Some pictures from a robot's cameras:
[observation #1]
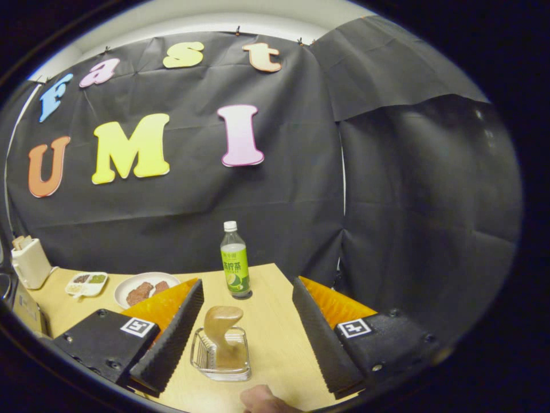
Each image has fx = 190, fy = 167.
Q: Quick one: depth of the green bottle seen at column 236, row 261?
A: ~41 cm.
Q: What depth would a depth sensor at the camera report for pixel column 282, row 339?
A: ~27 cm.
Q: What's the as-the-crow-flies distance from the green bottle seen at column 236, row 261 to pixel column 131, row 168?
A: ~59 cm.
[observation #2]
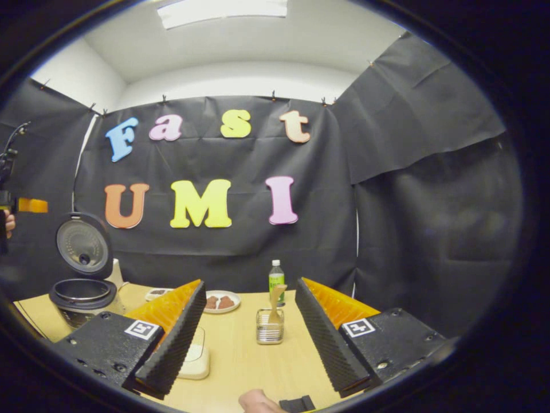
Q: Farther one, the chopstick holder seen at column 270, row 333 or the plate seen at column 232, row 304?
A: The plate.
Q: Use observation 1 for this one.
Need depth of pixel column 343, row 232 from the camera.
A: ~85 cm.
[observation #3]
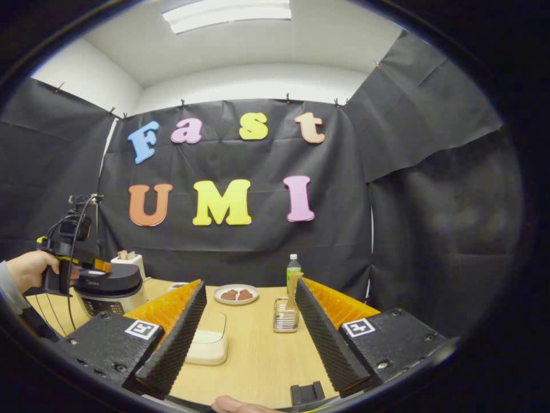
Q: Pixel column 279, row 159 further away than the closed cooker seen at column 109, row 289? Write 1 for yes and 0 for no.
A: 1
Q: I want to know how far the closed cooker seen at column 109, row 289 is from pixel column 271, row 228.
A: ~89 cm.
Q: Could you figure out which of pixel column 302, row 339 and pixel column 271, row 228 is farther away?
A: Pixel column 271, row 228.
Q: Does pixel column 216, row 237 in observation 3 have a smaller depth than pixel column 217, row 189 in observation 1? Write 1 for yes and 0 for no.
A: 0
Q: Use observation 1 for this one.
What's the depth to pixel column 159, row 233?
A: ~61 cm.
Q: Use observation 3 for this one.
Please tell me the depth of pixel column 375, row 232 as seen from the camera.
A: ~101 cm.
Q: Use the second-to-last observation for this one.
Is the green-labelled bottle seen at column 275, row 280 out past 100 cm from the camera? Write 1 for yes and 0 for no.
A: 0
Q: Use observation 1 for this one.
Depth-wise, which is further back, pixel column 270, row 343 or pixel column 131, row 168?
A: Pixel column 131, row 168.
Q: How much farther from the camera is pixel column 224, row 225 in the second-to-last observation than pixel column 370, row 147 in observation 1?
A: 35 cm.
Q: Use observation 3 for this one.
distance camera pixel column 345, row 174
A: ~111 cm.
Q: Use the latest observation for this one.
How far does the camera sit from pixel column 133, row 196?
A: ~94 cm.
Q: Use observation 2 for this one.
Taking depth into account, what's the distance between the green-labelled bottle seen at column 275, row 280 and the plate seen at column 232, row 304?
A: ~21 cm.
